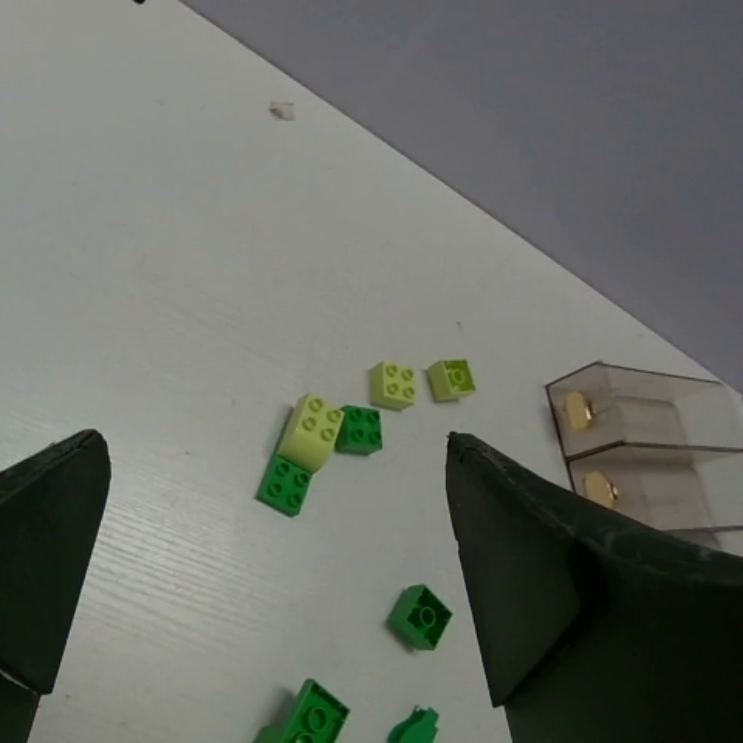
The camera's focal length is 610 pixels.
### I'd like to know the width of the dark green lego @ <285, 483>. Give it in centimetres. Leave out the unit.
3

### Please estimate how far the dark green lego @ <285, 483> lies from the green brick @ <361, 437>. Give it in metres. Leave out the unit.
0.07

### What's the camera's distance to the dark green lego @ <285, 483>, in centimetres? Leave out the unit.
43

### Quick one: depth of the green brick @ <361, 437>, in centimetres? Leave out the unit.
46

